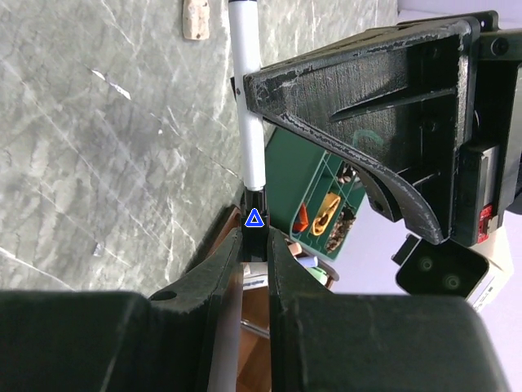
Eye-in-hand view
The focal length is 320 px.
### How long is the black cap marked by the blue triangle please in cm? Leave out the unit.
3.1

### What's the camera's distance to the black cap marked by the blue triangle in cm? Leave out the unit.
13.4

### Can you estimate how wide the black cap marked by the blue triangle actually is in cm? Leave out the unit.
1.2

